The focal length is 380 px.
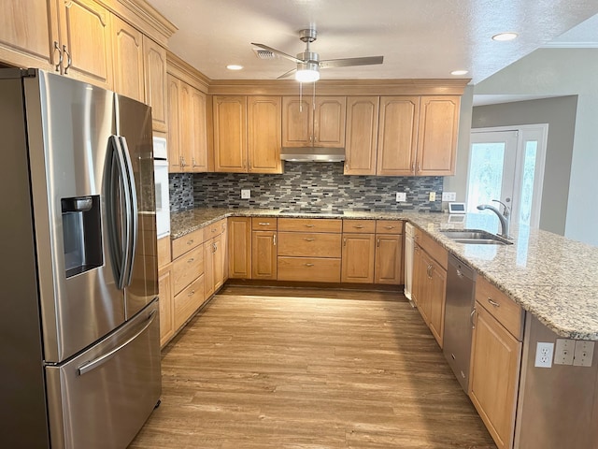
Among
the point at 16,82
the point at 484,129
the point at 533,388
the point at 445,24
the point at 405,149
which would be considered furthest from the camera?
the point at 484,129

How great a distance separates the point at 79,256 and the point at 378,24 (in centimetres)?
233

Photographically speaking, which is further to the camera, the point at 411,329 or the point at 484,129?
the point at 484,129

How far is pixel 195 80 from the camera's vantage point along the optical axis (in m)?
4.05

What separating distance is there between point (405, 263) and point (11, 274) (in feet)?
11.5

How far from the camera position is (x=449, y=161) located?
4367 mm

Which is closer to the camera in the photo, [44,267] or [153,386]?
[44,267]

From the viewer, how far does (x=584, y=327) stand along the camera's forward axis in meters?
1.24

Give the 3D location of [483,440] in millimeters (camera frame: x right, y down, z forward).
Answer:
(973, 1136, 1992)

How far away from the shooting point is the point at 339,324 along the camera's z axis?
3484 millimetres

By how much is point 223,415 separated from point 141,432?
1.44ft

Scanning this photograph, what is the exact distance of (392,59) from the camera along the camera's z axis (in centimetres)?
344

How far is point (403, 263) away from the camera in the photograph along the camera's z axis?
426cm

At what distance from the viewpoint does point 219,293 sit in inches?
170

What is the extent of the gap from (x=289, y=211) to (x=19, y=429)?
3460mm

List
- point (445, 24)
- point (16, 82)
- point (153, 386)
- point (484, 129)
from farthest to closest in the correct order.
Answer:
point (484, 129) > point (445, 24) > point (153, 386) > point (16, 82)

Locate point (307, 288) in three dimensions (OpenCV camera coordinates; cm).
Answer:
(11, 77, 452)

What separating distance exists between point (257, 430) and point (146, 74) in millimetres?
2276

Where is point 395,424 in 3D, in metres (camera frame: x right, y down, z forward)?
(0.54, 1.12, 2.12)

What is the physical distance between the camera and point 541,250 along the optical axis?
7.98 feet

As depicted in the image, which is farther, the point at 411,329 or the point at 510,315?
the point at 411,329

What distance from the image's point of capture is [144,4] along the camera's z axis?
90.0 inches

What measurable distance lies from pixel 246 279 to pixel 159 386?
2.35 m
